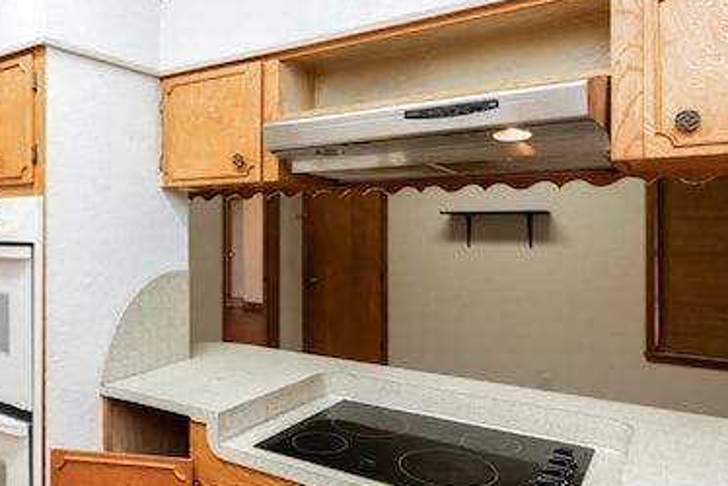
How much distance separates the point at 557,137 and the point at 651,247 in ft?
8.14

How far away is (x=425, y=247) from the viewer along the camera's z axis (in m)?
4.36

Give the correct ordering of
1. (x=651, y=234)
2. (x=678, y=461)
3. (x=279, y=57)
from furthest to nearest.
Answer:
(x=651, y=234), (x=279, y=57), (x=678, y=461)

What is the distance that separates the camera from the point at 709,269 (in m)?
3.56

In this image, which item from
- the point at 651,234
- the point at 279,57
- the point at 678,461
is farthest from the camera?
the point at 651,234

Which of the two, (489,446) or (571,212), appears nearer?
(489,446)

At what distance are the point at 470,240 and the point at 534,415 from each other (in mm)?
2422

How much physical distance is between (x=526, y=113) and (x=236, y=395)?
3.75 ft

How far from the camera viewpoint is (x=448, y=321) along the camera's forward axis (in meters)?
4.28

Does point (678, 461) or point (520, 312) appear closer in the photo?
point (678, 461)

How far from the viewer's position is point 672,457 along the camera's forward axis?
1.52m

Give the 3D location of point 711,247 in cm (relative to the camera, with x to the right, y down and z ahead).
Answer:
(187, 1, 356)

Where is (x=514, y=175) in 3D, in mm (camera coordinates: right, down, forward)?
(439, -208, 1832)

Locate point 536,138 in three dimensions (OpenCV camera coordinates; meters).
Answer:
(0.41, -0.26, 1.49)

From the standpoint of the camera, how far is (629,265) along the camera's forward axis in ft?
12.3

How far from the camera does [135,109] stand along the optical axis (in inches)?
74.4

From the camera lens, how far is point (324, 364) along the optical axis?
2.25 meters

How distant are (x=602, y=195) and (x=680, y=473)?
104 inches

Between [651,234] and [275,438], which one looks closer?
[275,438]

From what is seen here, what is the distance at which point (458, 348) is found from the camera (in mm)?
4253

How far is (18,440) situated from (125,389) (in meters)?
0.35

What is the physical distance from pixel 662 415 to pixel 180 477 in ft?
4.54

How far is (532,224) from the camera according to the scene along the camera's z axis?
3997 millimetres
